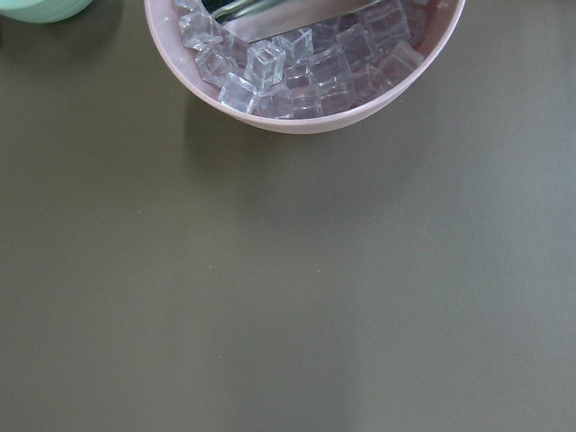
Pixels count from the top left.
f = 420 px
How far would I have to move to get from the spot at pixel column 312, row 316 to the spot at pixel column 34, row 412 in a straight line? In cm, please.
23.9 centimetres.
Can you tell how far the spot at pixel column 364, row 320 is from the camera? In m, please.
0.311 metres.
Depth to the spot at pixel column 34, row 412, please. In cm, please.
33.4 centimetres.
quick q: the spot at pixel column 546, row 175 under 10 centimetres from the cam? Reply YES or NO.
NO.
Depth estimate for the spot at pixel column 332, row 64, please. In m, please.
0.283 metres.
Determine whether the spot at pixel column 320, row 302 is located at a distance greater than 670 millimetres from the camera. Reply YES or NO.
NO.
